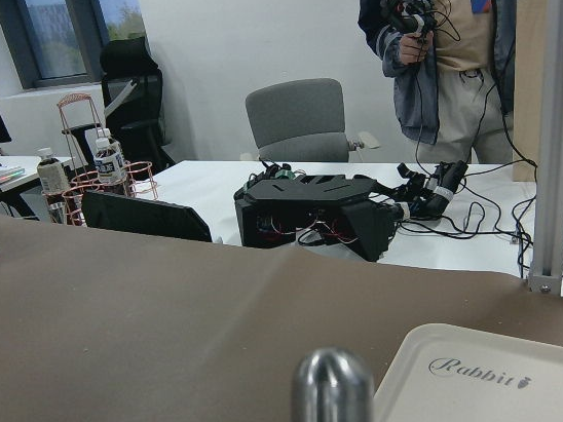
Give the 3D distance separating the point at (x=477, y=303) and the point at (x=167, y=355).
(A) 216 mm
(B) 355 mm
(C) 131 mm
(D) 585 mm
Answer: B
What distance separates the point at (x=295, y=400) from the camera?
(A) 61 mm
(B) 14 mm
(C) 126 mm
(D) 30 mm
Answer: C
The point at (x=477, y=303) is how far from the camera?
(A) 535 mm
(B) 823 mm
(C) 1266 mm
Answer: A
distance camera the point at (x=129, y=248)
(A) 2602 mm
(B) 1469 mm
(C) 829 mm
Answer: C
